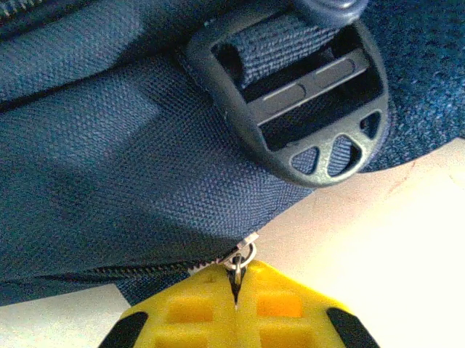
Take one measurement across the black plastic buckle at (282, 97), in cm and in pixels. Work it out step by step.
True size ≈ 4.1 cm
Edge pixels: (233, 130), (372, 39)
Size in pixels = √((372 − 233)² + (130 − 39)²) = 166 px
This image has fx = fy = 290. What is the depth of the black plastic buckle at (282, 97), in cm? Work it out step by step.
Depth = focal length × true size ÷ size in pixels = 290 × 4.1 ÷ 166 = 7.2 cm
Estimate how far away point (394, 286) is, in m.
0.121
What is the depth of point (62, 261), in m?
0.069
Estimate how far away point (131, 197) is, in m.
0.067
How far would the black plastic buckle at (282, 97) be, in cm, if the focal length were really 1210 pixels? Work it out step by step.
Depth = focal length × true size ÷ size in pixels = 1210 × 4.1 ÷ 166 = 29.9 cm
